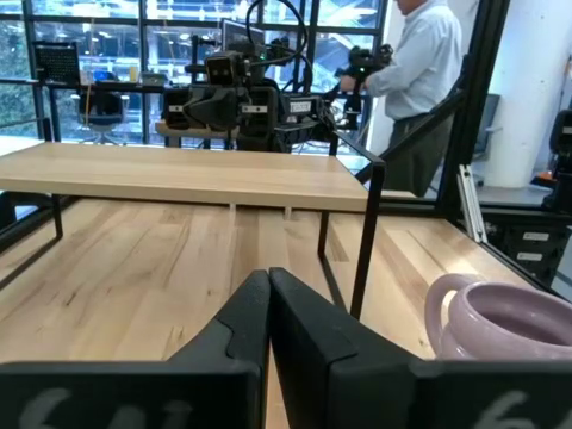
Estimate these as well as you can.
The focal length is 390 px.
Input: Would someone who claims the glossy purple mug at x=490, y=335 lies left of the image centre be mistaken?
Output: Yes
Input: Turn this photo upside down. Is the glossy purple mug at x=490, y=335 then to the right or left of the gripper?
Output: Left
